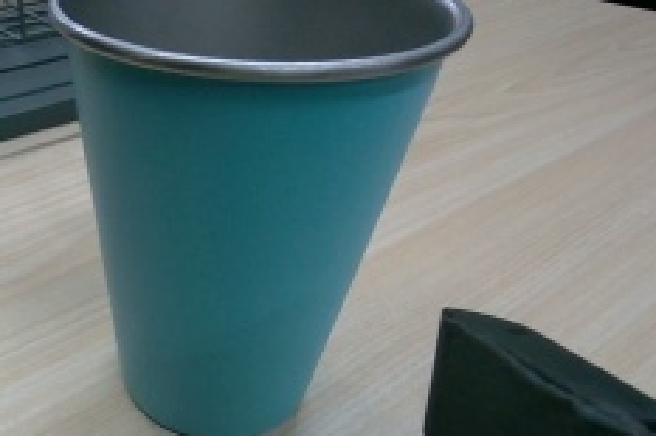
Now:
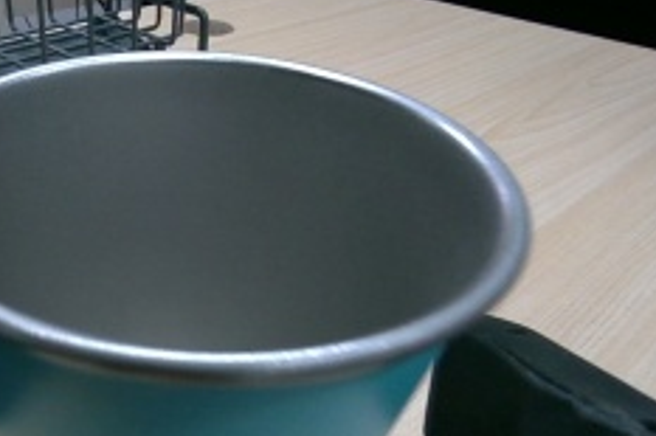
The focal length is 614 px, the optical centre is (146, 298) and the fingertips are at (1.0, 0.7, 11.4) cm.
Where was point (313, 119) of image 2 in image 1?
[341, 3]
